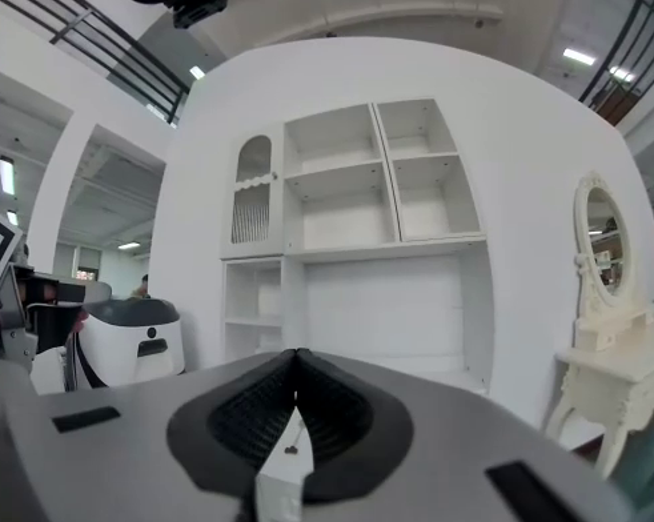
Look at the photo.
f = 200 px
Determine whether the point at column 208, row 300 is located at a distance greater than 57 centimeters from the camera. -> Yes.
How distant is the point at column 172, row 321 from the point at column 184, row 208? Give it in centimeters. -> 84.8
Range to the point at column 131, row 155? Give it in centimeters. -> 114.6
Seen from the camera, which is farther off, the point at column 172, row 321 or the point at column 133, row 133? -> point at column 133, row 133
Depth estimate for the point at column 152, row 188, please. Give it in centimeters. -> 196.0
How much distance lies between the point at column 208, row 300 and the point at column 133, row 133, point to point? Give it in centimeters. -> 157.5
